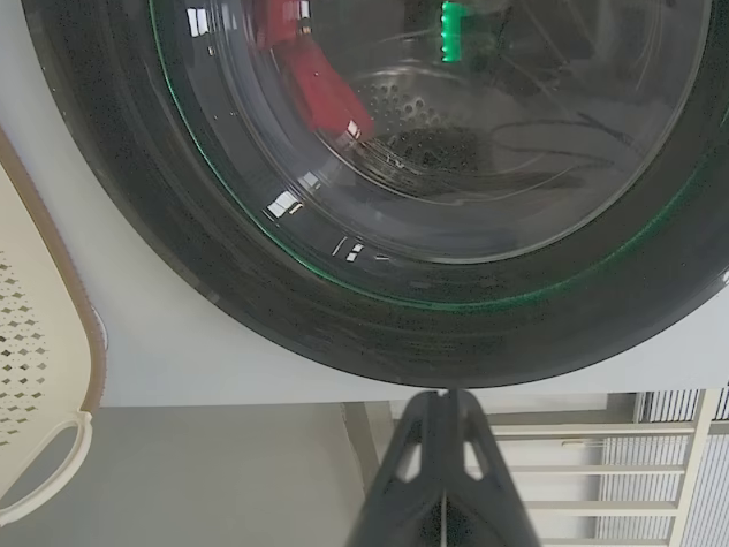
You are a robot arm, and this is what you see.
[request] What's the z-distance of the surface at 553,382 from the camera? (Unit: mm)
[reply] Approximately 420mm.
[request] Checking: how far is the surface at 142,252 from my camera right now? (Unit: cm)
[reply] 44.8cm, roughly.
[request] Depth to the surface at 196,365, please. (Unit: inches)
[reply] 19.0in, roughly.
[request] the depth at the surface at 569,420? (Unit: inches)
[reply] Around 61.8in.
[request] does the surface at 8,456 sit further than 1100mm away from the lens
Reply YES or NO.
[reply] NO.
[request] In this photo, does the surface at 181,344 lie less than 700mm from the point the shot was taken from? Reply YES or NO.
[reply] YES.
